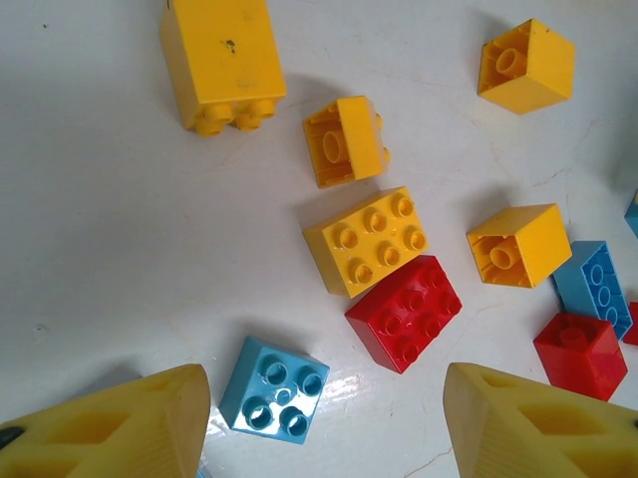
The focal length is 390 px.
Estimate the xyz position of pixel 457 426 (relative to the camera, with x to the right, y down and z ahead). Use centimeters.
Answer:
(3.0, 4.2, 8.6)

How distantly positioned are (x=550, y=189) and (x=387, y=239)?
153mm

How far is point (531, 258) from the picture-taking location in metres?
0.20

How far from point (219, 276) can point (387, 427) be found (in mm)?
114

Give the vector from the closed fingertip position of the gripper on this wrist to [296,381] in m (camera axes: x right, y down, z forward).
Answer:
(-0.010, 0.021, 0.058)

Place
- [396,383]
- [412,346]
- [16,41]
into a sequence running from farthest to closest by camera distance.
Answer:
[396,383], [412,346], [16,41]

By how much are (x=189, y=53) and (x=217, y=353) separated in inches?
4.32

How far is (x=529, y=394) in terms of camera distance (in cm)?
7.3

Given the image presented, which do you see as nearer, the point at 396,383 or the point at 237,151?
the point at 237,151

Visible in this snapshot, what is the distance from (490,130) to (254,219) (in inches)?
6.11

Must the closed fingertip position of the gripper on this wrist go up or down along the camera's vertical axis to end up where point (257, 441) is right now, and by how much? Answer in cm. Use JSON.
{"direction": "down", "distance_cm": 5.1}

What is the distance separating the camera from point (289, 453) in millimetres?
170

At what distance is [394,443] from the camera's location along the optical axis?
0.20 m

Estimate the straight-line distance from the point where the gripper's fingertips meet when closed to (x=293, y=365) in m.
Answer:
0.06

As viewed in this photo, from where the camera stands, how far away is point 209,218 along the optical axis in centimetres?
15.6

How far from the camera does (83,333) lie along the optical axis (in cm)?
13.6

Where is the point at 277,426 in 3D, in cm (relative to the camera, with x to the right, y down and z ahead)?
(-1.6, 7.1, 14.7)

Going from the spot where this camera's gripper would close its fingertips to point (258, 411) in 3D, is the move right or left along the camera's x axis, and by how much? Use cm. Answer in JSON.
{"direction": "left", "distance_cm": 2.4}

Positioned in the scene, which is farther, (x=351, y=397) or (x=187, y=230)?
(x=351, y=397)

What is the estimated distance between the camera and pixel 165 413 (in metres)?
0.07

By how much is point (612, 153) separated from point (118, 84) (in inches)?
13.00

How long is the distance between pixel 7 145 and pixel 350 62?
142 mm

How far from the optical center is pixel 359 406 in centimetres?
18.7

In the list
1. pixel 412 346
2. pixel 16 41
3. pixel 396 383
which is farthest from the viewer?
pixel 396 383

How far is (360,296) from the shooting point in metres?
0.19

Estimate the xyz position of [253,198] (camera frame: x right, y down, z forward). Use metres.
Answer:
(-0.028, -0.017, 0.164)
